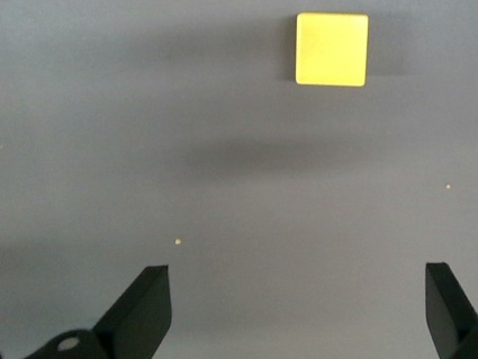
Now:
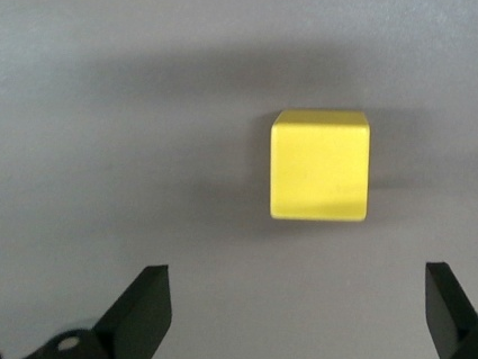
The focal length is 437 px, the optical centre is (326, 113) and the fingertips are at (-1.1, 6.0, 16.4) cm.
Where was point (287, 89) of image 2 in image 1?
out of view
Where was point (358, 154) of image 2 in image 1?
[360, 37]
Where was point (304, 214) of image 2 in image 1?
[319, 81]
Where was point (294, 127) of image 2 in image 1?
[313, 15]
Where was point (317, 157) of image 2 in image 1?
[330, 39]
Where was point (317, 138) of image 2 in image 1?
[330, 24]
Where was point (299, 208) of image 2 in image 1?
[316, 77]
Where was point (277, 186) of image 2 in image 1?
[301, 59]
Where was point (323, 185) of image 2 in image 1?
[333, 59]
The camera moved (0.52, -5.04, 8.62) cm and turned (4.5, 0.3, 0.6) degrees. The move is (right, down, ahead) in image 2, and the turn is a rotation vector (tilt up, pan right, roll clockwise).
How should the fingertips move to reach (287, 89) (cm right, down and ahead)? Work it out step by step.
Match in image 1: out of view, so can't triangulate
Estimated depth ~ 26.3 cm
Right of the camera = (x - centre x) * depth / focal length = (287 - 326) * 26.3 / 437 = -2.3 cm
Down from the camera = (y - centre y) * depth / focal length = (89 - 113) * 26.3 / 437 = -1.4 cm
From the fingertips = (right, down, depth) - fingertips = (-2.3, -1.4, 26.3) - (-1.1, 6.0, 16.4) = (-1.2, -7.4, 9.9) cm
If I closed now, would that point be between the fingertips? no
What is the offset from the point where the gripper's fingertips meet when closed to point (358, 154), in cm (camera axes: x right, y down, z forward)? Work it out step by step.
Match in image 1: (360, 37)
Lens distortion: small
Corrected for the turn = (360, 37) rotated by (-4.5, -0.3, -0.6) degrees = (357, 72)
Disparity in y = 72 - 154 = -82 px
Pixels from centre = 72 - 113 = -41 px
Depth = (focal length * move down - pixels from centre * move ahead) / disparity = (437 * (-5.04) - (-41) * 8.62) / (-82) = (-2202.48 - (-353.42)) / (-82) = -1849.06 / (-82) = 22.5 cm
Right of the camera = (x - centre x) * depth / focal length = (358 - 326) * 22.5 / 437 = 1.6 cm
Down from the camera = (y - centre y) * depth / focal length = (154 - 113) * 22.5 / 437 = 2.1 cm
From the fingertips = (right, down, depth) - fingertips = (1.6, 2.1, 22.5) - (-1.1, 6.0, 16.4) = (2.7, -3.9, 6.1) cm
If I closed now, would that point be between the fingertips? no
